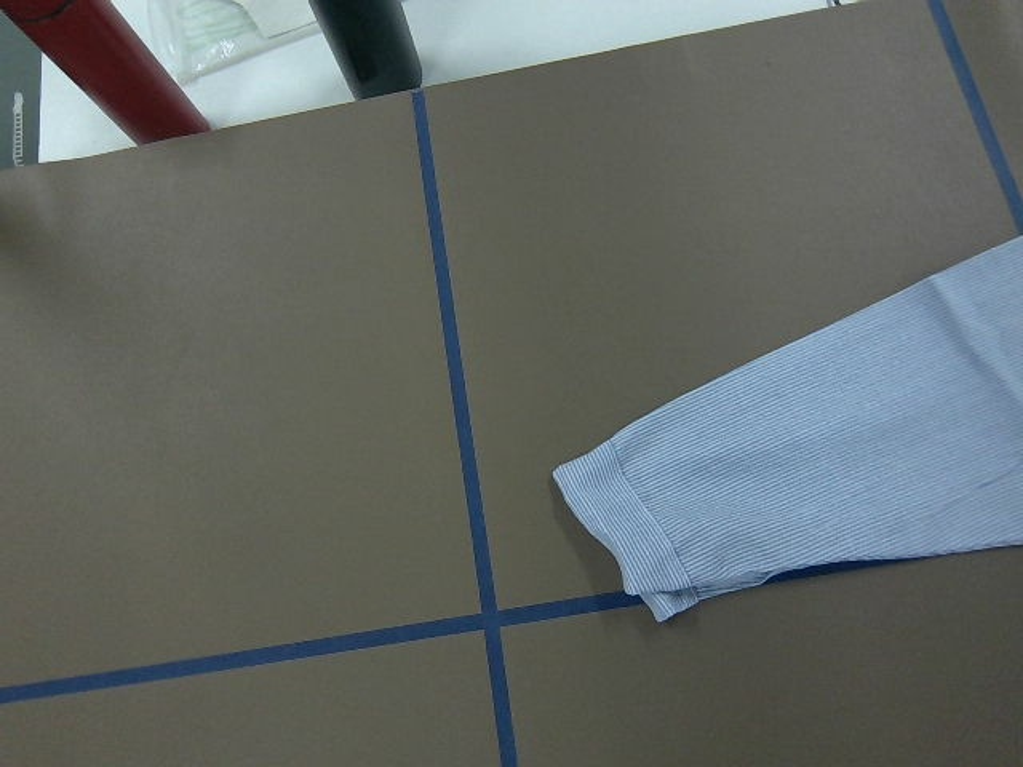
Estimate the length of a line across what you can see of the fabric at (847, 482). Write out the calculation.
Physical size ≈ 14.7 cm
Edge pixels: (783, 347), (884, 559)
Apparent size = sqrt((884 - 783)^2 + (559 - 347)^2) = 235 px
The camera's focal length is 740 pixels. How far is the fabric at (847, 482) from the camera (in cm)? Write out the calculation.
Depth = focal length * physical size / apparent size = 740 * 14.7 / 235 = 46.3 cm
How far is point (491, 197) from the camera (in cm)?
55.1
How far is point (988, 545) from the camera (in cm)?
45.4
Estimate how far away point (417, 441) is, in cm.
50.6
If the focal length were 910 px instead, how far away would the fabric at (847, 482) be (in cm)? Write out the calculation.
Depth = focal length * physical size / apparent size = 910 * 14.7 / 235 = 56.9 cm
